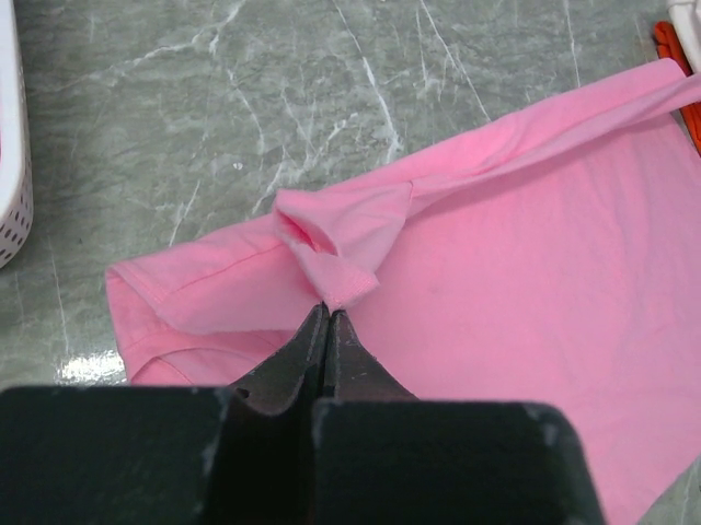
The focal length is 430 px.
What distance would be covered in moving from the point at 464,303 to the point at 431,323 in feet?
0.12

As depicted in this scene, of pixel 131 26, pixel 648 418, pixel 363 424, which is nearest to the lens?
pixel 363 424

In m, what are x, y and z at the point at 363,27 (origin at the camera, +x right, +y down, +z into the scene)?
(0.014, -0.238, 0.425)

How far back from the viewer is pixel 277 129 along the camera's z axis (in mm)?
368

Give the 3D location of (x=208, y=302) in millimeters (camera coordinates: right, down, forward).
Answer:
(-96, 26, 294)

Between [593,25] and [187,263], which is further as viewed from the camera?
[593,25]

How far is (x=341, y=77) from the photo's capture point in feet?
1.32

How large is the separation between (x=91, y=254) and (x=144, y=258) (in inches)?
1.42

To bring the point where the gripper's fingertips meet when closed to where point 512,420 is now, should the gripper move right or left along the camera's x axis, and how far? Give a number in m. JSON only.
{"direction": "right", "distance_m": 0.018}

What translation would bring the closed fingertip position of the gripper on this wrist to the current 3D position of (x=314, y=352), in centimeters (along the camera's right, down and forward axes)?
(-0.2, 0.3, -4.8)

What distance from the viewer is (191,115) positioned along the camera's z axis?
35.0 centimetres

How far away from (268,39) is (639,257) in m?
0.43

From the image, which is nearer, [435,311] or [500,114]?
[435,311]

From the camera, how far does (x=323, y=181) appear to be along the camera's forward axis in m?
0.37

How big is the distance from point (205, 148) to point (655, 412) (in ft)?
1.52

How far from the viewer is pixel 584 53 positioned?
50.8 cm

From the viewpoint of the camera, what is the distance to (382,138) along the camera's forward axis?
1.295 feet

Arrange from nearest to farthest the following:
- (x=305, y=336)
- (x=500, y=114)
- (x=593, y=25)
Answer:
1. (x=305, y=336)
2. (x=500, y=114)
3. (x=593, y=25)

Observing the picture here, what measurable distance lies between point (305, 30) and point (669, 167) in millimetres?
435

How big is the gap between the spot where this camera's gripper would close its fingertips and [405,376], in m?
0.20

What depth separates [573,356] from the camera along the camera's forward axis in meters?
0.38

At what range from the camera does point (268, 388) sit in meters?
0.08

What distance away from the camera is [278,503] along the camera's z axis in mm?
61

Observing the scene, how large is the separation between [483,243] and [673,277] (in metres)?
0.23

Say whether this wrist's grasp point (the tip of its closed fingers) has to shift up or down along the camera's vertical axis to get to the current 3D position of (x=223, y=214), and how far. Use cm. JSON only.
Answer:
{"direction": "up", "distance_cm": 5.7}

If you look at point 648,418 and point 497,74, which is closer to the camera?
point 648,418

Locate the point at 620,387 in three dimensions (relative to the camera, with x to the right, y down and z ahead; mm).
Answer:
(248, 112, 388)
